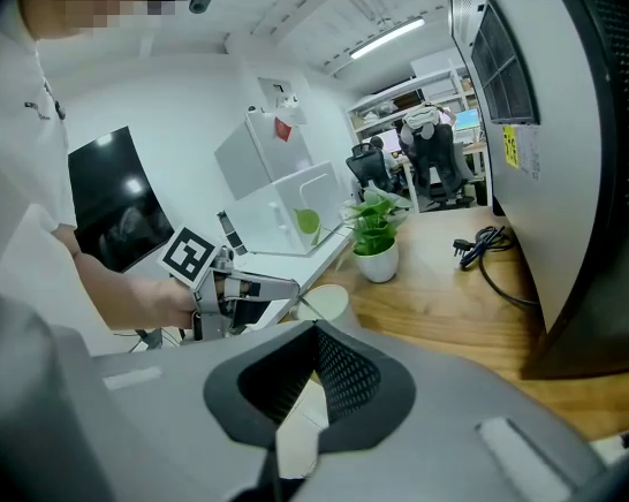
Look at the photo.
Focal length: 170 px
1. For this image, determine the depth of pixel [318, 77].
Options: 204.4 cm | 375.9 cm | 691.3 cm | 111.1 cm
204.4 cm
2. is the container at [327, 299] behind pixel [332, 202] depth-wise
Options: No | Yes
No
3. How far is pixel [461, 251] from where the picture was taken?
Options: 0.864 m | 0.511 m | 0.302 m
0.302 m
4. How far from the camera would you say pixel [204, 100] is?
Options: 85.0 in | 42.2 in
42.2 in
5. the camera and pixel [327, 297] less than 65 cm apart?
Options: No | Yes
Yes
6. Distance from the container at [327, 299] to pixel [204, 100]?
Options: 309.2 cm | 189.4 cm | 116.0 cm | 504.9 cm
189.4 cm
